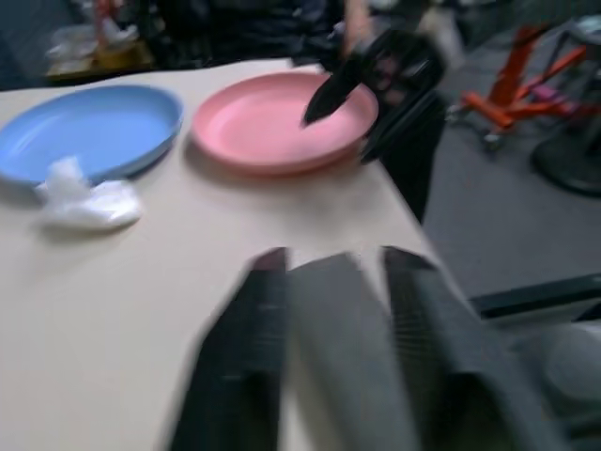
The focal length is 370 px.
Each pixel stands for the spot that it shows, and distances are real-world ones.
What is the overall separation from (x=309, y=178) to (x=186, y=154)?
13.7cm

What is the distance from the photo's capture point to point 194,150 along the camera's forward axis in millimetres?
394

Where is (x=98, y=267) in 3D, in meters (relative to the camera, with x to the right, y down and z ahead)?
(-0.156, 0.031, 0.285)

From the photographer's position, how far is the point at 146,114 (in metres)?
0.452

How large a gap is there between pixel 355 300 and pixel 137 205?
0.704 ft

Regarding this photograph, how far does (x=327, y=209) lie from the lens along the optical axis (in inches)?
12.63

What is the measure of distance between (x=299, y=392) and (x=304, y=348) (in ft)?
0.088

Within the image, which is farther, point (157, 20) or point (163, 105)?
point (157, 20)

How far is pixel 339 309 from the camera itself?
0.695 ft

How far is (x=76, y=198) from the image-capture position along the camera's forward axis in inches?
11.61

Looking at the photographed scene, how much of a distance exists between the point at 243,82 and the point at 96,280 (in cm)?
30.2

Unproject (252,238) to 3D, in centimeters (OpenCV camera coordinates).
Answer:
(-3.8, 0.9, 30.0)

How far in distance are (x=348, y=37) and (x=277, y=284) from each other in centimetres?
99.4

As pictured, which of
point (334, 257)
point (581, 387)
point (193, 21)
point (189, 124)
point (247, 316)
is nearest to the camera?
point (247, 316)

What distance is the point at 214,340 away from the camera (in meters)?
0.064

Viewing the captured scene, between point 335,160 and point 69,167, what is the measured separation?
230 mm

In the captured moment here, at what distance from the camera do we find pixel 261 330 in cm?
6.4

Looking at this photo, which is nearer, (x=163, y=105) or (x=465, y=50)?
(x=465, y=50)

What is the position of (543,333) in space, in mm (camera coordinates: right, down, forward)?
(249, 108, 376)

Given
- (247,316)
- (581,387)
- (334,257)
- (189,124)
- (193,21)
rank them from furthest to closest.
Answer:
1. (193,21)
2. (189,124)
3. (581,387)
4. (334,257)
5. (247,316)

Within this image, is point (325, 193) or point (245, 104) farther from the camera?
point (245, 104)

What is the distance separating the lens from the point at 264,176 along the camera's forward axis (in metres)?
0.356

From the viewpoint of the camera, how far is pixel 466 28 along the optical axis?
298 mm
